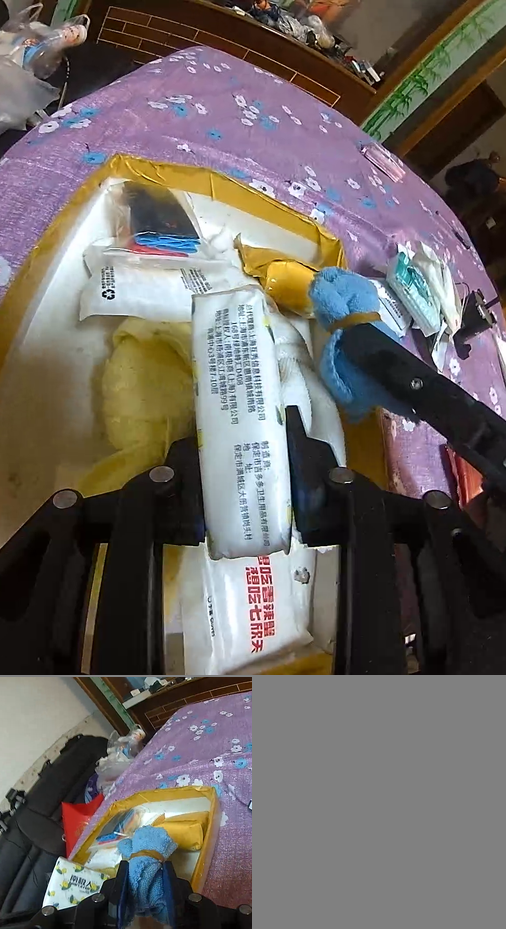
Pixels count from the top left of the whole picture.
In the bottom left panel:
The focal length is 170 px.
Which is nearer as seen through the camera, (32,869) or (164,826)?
(164,826)

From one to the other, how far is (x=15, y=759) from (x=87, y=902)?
1380 mm

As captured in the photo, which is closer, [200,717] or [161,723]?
[200,717]

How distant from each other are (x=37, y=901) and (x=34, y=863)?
22.7 centimetres

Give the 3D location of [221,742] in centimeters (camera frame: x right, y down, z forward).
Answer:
(18.8, -12.8, 28.8)

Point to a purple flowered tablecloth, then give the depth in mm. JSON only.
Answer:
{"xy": [243, 751], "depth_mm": 230}

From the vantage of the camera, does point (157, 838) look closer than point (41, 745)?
Yes

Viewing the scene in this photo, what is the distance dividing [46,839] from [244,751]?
1.02 m

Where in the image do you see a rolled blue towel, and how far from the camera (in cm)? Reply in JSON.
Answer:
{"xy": [147, 855], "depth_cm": 10.8}

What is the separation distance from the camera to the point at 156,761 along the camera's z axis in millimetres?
379

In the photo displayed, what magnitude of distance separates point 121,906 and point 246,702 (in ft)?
1.93

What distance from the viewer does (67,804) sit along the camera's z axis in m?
0.84

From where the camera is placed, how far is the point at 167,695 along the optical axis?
1010 millimetres

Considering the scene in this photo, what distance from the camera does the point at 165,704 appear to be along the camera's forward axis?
1076 millimetres

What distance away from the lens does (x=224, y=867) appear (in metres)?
0.14

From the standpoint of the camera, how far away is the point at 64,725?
1.37 meters

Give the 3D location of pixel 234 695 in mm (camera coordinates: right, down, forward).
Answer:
(367, -404, 421)

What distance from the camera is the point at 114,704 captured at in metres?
1.41

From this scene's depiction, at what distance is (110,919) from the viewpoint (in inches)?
2.49
